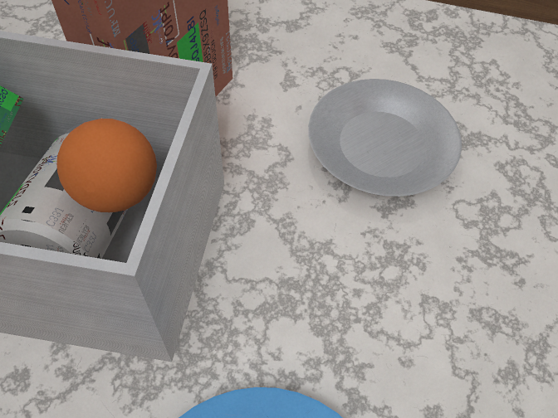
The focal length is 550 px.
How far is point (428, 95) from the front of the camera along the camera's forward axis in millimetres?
659

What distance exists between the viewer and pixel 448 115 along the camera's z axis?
642 millimetres

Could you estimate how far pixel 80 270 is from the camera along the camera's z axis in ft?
1.195

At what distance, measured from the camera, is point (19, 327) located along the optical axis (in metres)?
0.488

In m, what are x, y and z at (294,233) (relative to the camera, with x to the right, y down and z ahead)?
(0.016, 0.025, 0.574)

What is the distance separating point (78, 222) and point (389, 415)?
1.011ft

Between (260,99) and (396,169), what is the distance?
0.620ft

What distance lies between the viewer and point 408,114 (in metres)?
0.661

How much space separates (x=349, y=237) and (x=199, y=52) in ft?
0.833

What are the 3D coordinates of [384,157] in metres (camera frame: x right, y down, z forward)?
(0.121, -0.058, 0.627)

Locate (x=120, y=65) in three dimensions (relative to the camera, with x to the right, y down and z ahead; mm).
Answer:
(-133, -121, 477)

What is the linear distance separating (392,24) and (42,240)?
54.7 cm

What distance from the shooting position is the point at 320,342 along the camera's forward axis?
1.673 feet

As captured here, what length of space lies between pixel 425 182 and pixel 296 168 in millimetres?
143

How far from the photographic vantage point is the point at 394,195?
0.577 meters

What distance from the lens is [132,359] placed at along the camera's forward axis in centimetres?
49.9

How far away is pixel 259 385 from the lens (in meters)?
0.488

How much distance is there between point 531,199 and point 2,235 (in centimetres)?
52.5
